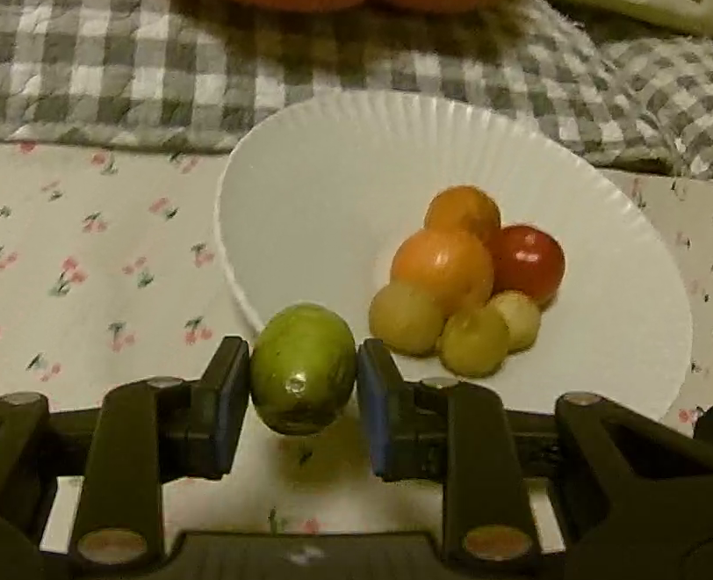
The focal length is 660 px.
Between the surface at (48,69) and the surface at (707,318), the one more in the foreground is the surface at (48,69).
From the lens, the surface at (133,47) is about two hundred ninety-six millimetres away.
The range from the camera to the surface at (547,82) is three hundred ninety millimetres.
